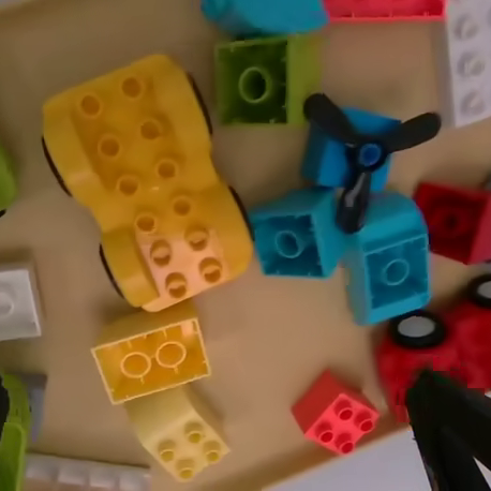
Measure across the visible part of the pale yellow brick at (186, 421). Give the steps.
Physical size ≈ 3.8 cm
Edge pixels: (145, 449), (209, 407)
Size in the image = √((209 - 145)² + (449 - 407)²) = 77 px
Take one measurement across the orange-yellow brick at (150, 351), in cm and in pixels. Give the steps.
Physical size ≈ 4.8 cm
Edge pixels: (98, 367), (201, 336)
Size in the image = √((201 - 98)² + (367 - 336)²) = 108 px
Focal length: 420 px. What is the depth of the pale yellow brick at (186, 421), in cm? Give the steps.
Depth = focal length × physical size / size in the image = 420 × 3.8 / 77 = 20.7 cm
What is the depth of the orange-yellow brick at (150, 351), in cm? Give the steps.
Depth = focal length × physical size / size in the image = 420 × 4.8 / 108 = 18.7 cm
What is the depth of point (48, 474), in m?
0.219
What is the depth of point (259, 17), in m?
0.144
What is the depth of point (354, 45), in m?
0.183
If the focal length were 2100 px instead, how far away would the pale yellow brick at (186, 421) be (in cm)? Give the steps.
Depth = focal length × physical size / size in the image = 2100 × 3.8 / 77 = 103.6 cm
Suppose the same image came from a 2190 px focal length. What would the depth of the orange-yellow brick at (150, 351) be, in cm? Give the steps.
Depth = focal length × physical size / size in the image = 2190 × 4.8 / 108 = 97.3 cm
